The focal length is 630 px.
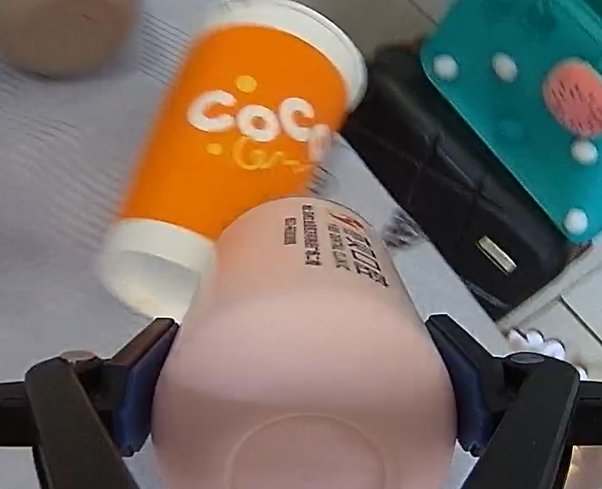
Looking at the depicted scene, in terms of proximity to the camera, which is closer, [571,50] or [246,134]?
[246,134]

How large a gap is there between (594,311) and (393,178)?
435 mm

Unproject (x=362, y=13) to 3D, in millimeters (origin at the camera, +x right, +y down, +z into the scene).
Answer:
(95, -352, 932)

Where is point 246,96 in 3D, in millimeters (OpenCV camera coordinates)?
(-23, -61, 259)

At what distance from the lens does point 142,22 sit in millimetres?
350

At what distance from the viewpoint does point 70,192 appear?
27.9 cm

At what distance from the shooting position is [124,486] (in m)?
0.065

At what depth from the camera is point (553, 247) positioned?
0.698 metres

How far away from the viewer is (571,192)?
2.159 ft

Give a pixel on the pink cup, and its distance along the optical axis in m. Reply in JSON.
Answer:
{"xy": [304, 386], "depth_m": 0.099}

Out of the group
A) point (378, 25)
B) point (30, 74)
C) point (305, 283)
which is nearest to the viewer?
point (305, 283)

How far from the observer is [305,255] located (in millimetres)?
128

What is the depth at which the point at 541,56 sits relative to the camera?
60.0 cm

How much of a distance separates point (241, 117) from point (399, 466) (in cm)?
17.9

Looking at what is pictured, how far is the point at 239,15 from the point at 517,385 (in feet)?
0.733

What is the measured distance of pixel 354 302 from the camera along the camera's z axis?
112mm

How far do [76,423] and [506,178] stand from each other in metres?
0.690

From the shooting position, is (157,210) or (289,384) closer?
(289,384)
